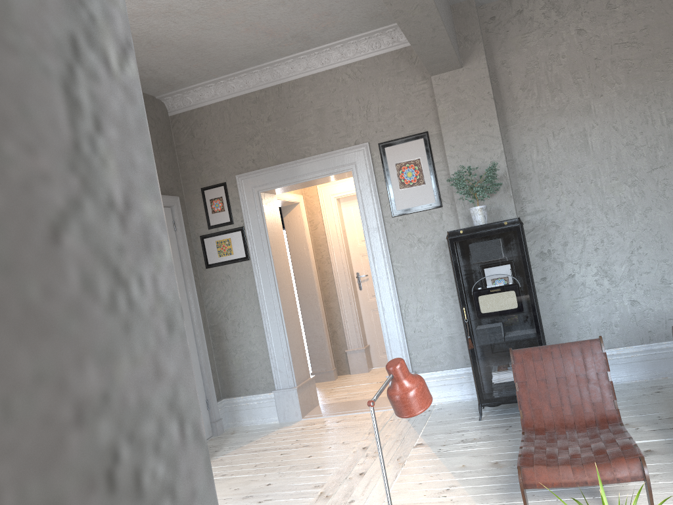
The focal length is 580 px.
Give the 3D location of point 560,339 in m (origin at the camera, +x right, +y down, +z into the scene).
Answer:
(1.66, 0.73, 4.85)

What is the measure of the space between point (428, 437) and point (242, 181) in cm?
292

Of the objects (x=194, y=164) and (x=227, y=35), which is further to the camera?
(x=194, y=164)

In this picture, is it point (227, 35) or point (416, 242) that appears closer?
point (227, 35)

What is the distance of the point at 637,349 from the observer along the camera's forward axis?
15.3ft

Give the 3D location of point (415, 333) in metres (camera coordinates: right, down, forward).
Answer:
(0.48, 0.72, 5.19)

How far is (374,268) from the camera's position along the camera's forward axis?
5.26 m

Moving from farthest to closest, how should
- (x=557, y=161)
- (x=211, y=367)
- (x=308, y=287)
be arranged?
(x=308, y=287) → (x=211, y=367) → (x=557, y=161)

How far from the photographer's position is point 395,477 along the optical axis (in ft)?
11.9

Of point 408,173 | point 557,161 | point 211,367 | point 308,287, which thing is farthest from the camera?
point 308,287

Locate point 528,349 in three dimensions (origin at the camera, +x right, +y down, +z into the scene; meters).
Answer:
(0.94, 0.55, 3.29)

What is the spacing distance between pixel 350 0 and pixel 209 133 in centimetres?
205

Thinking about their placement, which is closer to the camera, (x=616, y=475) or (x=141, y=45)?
(x=616, y=475)

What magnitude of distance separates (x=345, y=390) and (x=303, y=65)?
3.42 metres

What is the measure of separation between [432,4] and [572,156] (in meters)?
1.99

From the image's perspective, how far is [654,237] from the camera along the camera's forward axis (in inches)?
182

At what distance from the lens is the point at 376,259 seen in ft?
17.2

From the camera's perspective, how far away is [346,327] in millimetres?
7269

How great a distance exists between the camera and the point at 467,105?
480 cm

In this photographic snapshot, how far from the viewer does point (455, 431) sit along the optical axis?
431cm

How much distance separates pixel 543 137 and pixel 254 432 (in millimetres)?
3652

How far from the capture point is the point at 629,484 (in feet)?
9.67

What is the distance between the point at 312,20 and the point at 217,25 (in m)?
0.74
